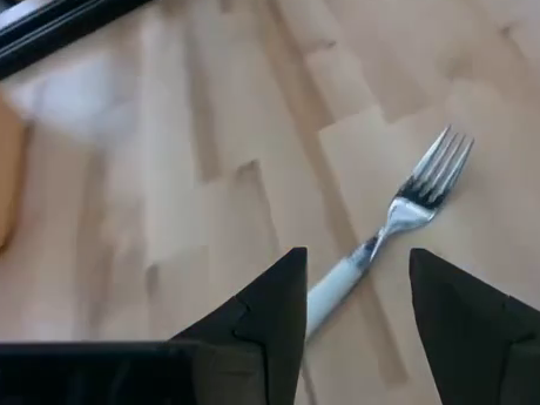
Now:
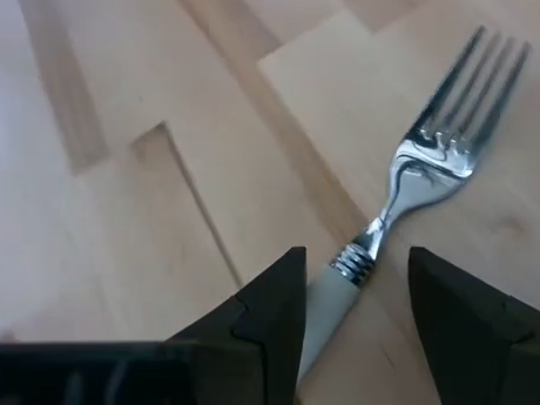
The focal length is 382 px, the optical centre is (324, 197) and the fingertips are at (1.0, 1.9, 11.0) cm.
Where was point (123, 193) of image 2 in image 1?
[225, 199]
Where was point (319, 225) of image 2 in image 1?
[334, 239]
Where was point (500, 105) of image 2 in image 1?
[454, 176]
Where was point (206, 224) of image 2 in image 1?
[267, 226]
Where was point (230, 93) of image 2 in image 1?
[297, 149]
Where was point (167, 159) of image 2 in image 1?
[252, 184]
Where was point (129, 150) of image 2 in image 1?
[233, 174]
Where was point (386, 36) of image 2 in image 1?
[396, 127]
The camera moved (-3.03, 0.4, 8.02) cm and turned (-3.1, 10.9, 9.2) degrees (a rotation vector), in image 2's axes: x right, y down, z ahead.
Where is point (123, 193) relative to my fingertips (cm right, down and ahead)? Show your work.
Match in image 1: (225, 199)
Lens distortion: small
With the camera's turn undone = (225, 199) rotated by (3.1, -10.9, -9.2) degrees = (143, 201)
Disparity in x = 143 - 123 = 20 px
Pixels from centre = 143 - 324 = -181 px
Depth = (focal length · move right - pixels from centre · move ahead) / disparity = (382 · (-3.03) - (-181) · 8.02) / 20 = (-1157.46 - (-1451.62)) / 20 = 294.16 / 20 = 14.7 cm
Right of the camera = (x - centre x) · depth / focal length = (123 - 324) · 14.7 / 382 = -7.7 cm
Down from the camera = (y - centre y) · depth / focal length = (193 - 197) · 14.7 / 382 = -0.2 cm
From the fingertips = (right, down, depth) - fingertips = (-7.7, -0.2, 14.7) - (1.0, 1.9, 11.0) = (-8.7, -2.1, 3.7) cm
Would the fingertips close on that exact spot? no
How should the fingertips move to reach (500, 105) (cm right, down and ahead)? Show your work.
Match in image 1: (454, 176)
Lens distortion: small
With the camera's turn undone = (454, 176) rotated by (3.1, -10.9, -9.2) degrees = (371, 142)
Disparity in x = 371 - 500 = -129 px
Pixels from centre = 371 - 324 = 47 px
Depth = (focal length · move right - pixels from centre · move ahead) / disparity = (382 · (-3.03) - 47 · 8.02) / (-129) = (-1157.46 - 376.94) / (-129) = -1534.4 / (-129) = 11.9 cm
Right of the camera = (x - centre x) · depth / focal length = (500 - 324) · 11.9 / 382 = 5.5 cm
Down from the camera = (y - centre y) · depth / focal length = (105 - 197) · 11.9 / 382 = -2.9 cm
From the fingertips = (right, down, depth) - fingertips = (5.5, -2.9, 11.9) - (1.0, 1.9, 11.0) = (4.5, -4.8, 0.9) cm
Would the fingertips close on that exact spot? no
